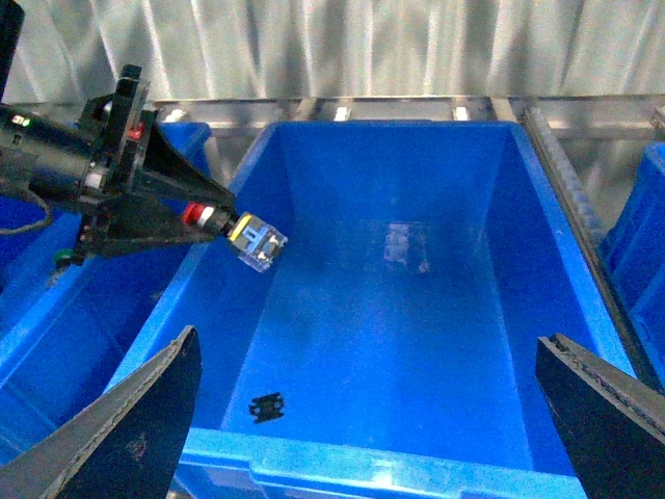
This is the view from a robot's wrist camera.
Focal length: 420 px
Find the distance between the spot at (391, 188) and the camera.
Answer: roughly 0.682 m
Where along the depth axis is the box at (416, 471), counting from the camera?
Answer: roughly 0.225 m
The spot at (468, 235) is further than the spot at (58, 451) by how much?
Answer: roughly 0.611 m
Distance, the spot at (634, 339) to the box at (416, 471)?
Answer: roughly 0.363 m
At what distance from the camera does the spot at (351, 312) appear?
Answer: roughly 0.563 m
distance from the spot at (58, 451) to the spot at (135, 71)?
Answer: roughly 0.247 m
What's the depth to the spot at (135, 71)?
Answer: roughly 0.250 m
